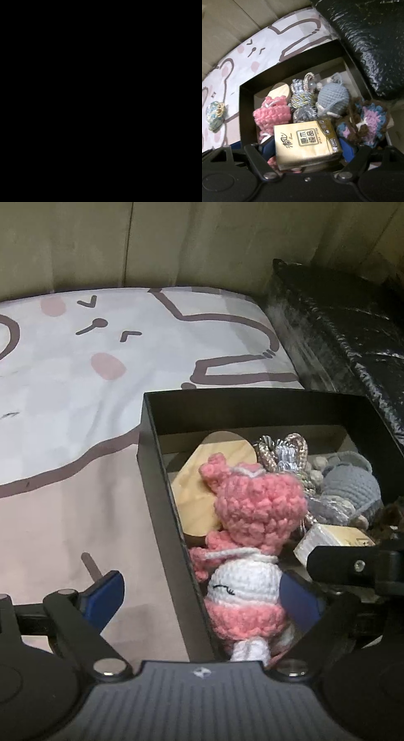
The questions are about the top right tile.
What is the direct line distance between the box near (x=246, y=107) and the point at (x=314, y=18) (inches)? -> Approx. 11.3 in
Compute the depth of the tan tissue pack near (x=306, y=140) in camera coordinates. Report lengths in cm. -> Approx. 11.9 cm
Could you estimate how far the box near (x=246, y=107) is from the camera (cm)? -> Approx. 21.9 cm
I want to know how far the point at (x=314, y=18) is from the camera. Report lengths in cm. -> Approx. 30.1 cm
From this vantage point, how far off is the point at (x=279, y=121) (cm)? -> Approx. 17.7 cm
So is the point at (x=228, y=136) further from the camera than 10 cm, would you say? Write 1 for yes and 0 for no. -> 1
